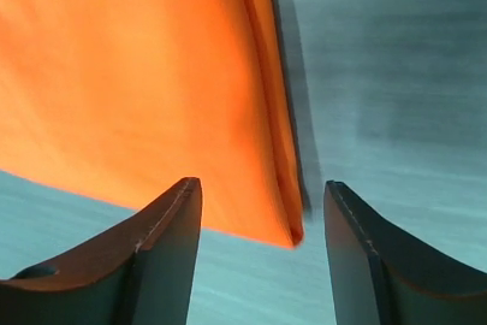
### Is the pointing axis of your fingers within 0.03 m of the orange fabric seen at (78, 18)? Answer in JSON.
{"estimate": false}

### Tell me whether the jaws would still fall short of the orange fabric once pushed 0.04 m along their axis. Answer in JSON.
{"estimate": true}

